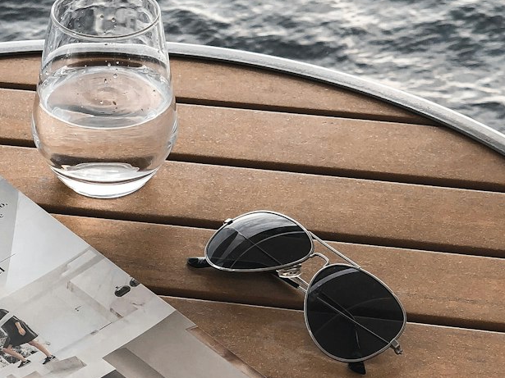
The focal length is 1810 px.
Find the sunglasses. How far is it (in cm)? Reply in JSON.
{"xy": [328, 293], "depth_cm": 100.3}
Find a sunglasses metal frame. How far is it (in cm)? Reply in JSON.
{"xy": [301, 283], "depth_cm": 103.2}
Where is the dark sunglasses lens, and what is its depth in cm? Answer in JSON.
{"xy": [259, 243], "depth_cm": 103.7}
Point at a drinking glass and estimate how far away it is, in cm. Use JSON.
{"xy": [103, 93], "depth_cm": 105.9}
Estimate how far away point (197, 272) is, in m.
1.04
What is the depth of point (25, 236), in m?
1.05
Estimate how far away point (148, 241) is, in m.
1.07
